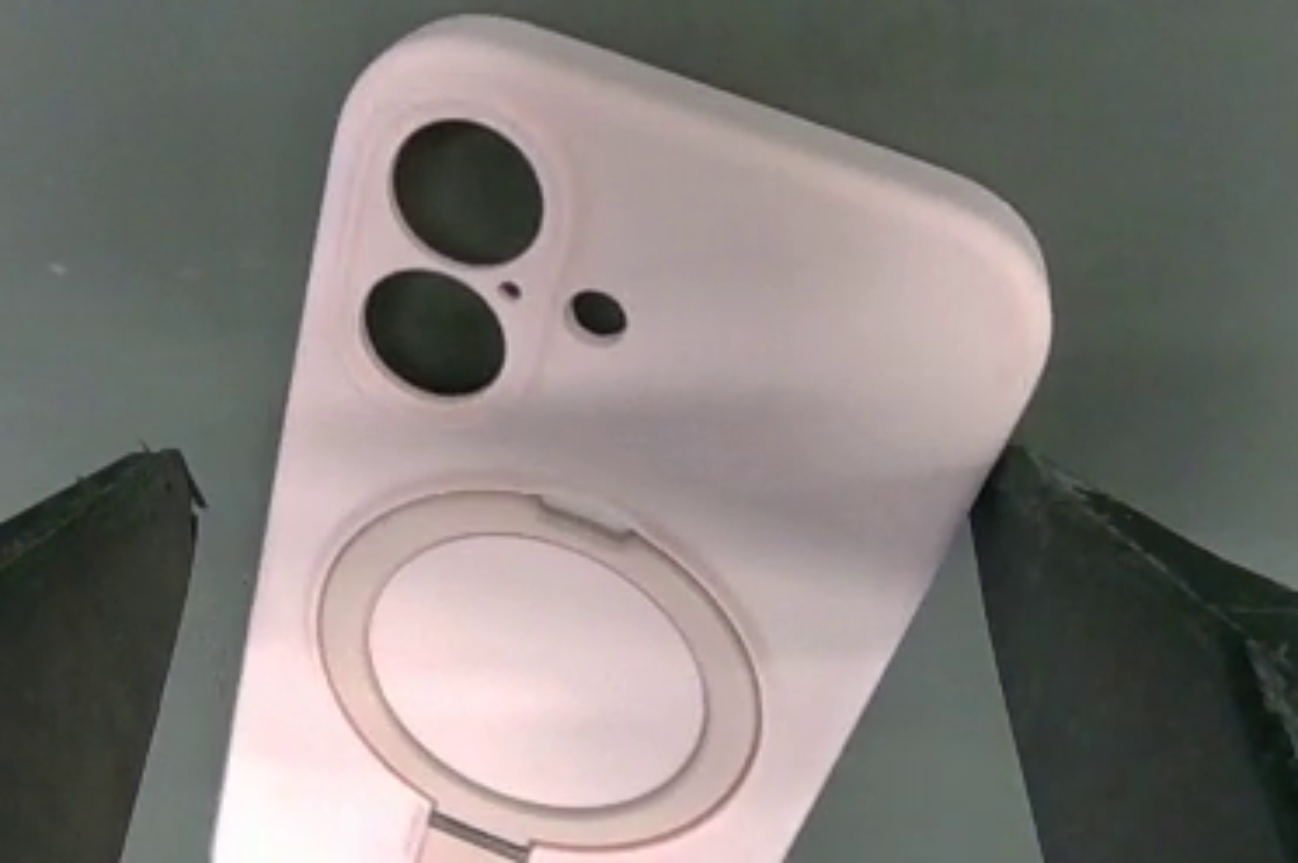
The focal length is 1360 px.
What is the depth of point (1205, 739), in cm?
9.3
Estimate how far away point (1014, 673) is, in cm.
13.6
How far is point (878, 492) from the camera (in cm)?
14.4
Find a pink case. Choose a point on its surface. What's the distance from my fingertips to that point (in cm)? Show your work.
Where the fingertips would meet: pixel (576, 491), depth ≈ 14.9 cm
Pink case: pixel (621, 662), depth ≈ 16.1 cm
Forward = object depth - fingertip depth = 16.1 - 14.9 = 1.2 cm
Right of the fingertips ≈ 0.5 cm
Down from the fingertips ≈ 2.2 cm
Distance = √(forward² + right² + down²) = √(1.2² + 0.5² + 2.2²) = 2.6 cm
